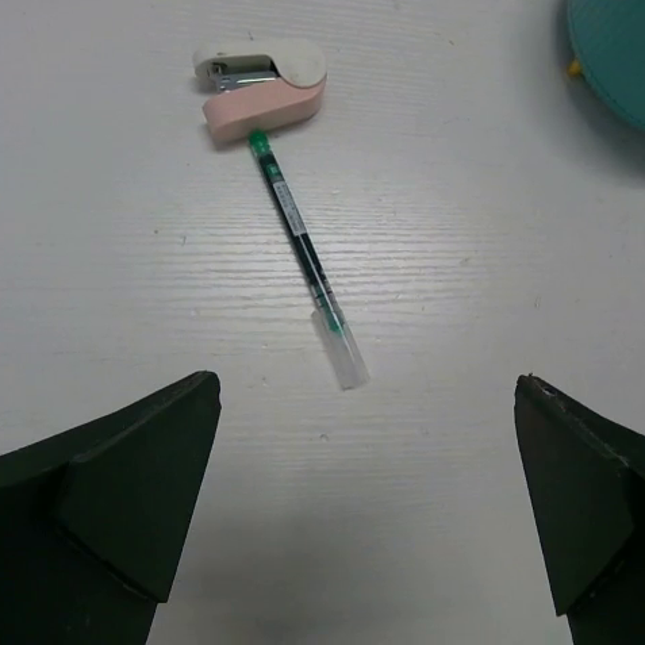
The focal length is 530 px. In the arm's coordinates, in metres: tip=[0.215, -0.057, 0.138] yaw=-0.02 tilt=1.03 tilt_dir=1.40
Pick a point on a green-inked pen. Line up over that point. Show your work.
Green-inked pen: at (311, 265)
Spot straight below the gripper: (315, 389)
Offset right in the picture ≈ -0.004 m
Offset up in the picture ≈ 0.064 m
Picture right, in the arm's axes = (cos(yaw), sin(yaw)) = (cos(-0.02), sin(-0.02)) = (1.000, -0.020)
Picture up, in the arm's axes = (-sin(yaw), cos(yaw)) = (0.020, 1.000)
Move = offset right · picture right + offset up · picture up = -0.004 · (1.000, -0.020) + 0.064 · (0.020, 1.000) = (-0.003, 0.064) m
Target = tip + move = (0.215, -0.057) + (-0.003, 0.064) = (0.212, 0.007) m
Length of the move = √((-0.003)² + 0.064²) = 0.064 m
Lined up to begin with (within 0.02 m)? 0.064 ≥ 0.02, so no
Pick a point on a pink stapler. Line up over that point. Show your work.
Pink stapler: at (261, 88)
Spot straight below the gripper: (315, 389)
Offset right in the picture ≈ -0.033 m
Offset up in the picture ≈ 0.150 m
Picture right, in the arm's axes = (cos(yaw), sin(yaw)) = (cos(-0.02), sin(-0.02)) = (1.000, -0.020)
Picture up, in the arm's axes = (-sin(yaw), cos(yaw)) = (0.020, 1.000)
Move = offset right · picture right + offset up · picture up = -0.033 · (1.000, -0.020) + 0.150 · (0.020, 1.000) = (-0.030, 0.151) m
Target = tip + move = (0.215, -0.057) + (-0.030, 0.151) = (0.185, 0.094) m
Length of the move = √((-0.030)² + 0.151²) = 0.154 m
Lined up to begin with (within 0.02 m)? 0.154 ≥ 0.02, so no
